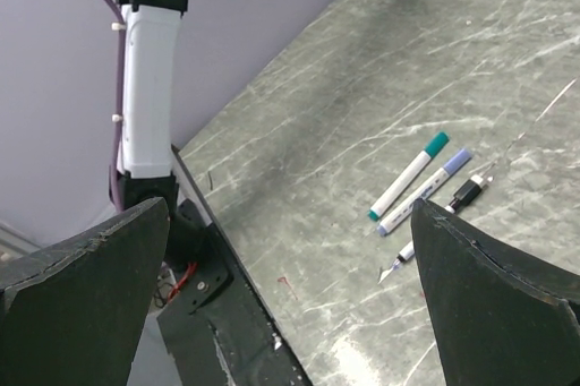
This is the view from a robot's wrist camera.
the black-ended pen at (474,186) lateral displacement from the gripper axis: Right by 16.6 cm
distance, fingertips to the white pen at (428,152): 36.2 cm
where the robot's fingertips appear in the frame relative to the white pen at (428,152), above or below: Below
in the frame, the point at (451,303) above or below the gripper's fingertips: Below
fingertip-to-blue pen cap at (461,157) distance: 34.7 cm
